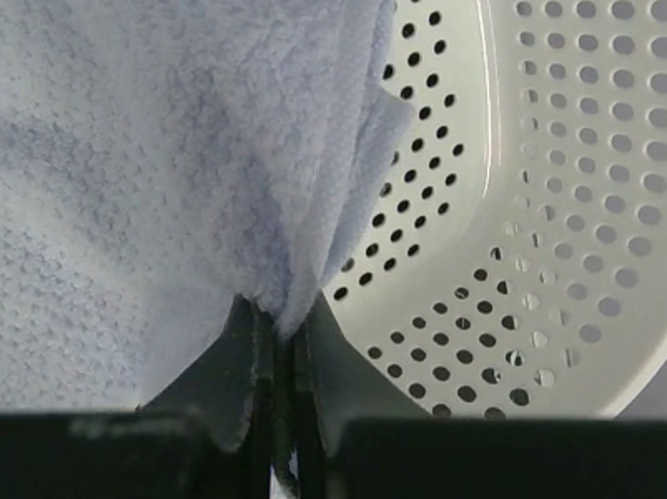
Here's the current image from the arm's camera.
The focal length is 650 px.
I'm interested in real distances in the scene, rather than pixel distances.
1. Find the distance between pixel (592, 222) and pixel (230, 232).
15.9 cm
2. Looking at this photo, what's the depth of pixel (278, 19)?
14.5 cm
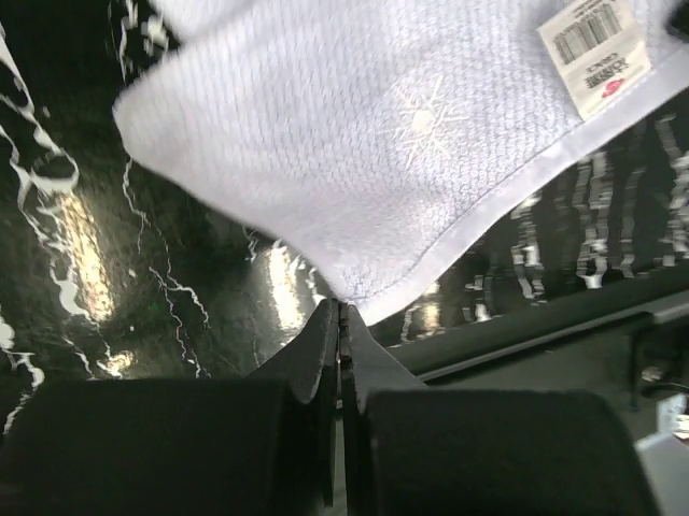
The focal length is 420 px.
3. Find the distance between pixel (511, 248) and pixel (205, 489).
29.5 cm
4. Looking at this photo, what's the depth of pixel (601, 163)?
30.8 cm
